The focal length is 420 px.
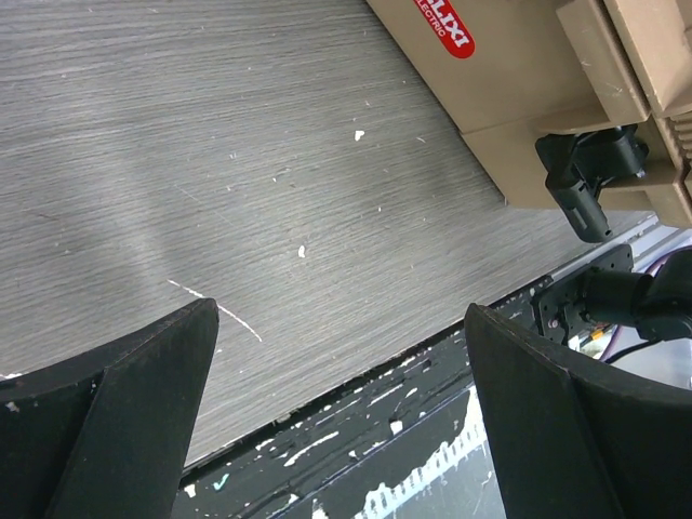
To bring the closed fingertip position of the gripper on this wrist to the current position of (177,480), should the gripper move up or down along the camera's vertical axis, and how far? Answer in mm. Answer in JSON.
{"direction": "down", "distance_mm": 44}

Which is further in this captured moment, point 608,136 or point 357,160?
point 357,160

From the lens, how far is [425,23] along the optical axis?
1.030 feet

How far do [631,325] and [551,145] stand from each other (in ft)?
0.914

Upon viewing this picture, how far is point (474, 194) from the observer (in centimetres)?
41.1

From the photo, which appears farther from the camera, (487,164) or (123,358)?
(487,164)

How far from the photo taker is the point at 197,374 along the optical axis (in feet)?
0.424

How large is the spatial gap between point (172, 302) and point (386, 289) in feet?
0.567

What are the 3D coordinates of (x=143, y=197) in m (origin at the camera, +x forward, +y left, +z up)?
(0.264, 0.127, 0.040)

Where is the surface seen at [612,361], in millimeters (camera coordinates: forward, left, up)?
(557, -354, -133)

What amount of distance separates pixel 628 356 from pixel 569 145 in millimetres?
437

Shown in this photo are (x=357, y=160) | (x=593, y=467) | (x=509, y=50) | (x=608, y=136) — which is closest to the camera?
(x=593, y=467)

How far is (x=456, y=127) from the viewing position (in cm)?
39.4

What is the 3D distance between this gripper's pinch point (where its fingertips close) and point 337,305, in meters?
0.193

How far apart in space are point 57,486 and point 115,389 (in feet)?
0.059

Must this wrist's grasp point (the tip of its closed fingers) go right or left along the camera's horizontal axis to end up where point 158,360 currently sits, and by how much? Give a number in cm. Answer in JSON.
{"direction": "left", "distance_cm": 4.3}

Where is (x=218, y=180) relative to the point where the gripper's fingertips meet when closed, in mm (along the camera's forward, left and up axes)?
(138, 84, 72)

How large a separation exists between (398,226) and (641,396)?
304 mm

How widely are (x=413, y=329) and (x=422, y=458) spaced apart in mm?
124

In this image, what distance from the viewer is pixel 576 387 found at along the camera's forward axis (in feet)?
0.258

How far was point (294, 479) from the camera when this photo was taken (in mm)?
329

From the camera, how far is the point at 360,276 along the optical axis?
350mm

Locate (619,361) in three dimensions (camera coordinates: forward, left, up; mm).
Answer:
(567, -369, -136)

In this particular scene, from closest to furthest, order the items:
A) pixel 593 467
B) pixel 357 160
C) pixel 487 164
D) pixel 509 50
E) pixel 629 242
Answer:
pixel 593 467 → pixel 509 50 → pixel 357 160 → pixel 487 164 → pixel 629 242

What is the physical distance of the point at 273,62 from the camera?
0.302 metres

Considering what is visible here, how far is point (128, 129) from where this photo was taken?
10.15 inches

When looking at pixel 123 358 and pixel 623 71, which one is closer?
pixel 123 358
